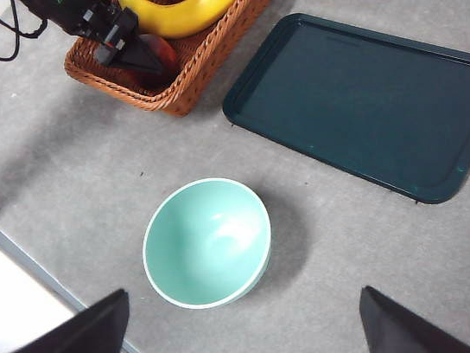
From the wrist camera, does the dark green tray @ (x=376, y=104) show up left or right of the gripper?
Right
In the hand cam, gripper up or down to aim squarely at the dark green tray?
Up
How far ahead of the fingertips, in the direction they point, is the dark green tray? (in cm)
30.8 cm
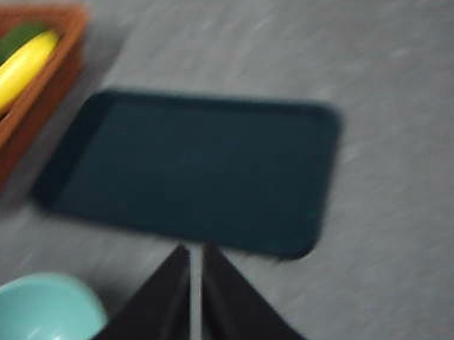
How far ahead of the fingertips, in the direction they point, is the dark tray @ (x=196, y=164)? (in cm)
33.5 cm
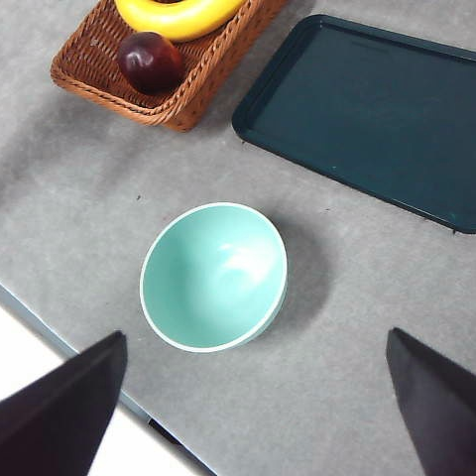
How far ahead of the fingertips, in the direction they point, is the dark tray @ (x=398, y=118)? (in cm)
31.2 cm
